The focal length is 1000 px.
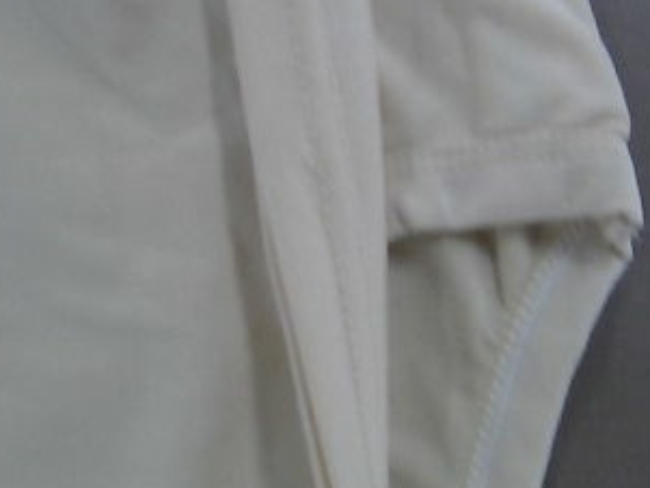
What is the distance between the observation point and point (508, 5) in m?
0.21

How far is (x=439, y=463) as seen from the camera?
210 mm

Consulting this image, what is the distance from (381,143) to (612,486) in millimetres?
89

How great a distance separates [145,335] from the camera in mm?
209

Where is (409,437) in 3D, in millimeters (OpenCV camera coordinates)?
(18, 41, 210)

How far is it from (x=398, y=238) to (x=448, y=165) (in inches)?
0.74

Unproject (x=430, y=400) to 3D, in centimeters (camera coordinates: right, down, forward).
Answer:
(2.3, 3.3, 21.1)

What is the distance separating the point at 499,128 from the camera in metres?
0.21

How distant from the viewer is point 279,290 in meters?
0.20

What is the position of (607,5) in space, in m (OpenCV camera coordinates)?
(0.063, -0.053, 0.222)

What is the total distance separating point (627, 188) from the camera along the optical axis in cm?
20.5

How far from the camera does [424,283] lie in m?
0.21

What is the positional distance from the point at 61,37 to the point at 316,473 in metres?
0.10

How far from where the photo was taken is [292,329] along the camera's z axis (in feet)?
0.67

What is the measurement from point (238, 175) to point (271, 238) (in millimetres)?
17

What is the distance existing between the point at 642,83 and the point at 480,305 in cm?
6.2

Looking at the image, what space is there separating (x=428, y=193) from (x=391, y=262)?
1.7 cm

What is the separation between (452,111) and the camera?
0.21 meters
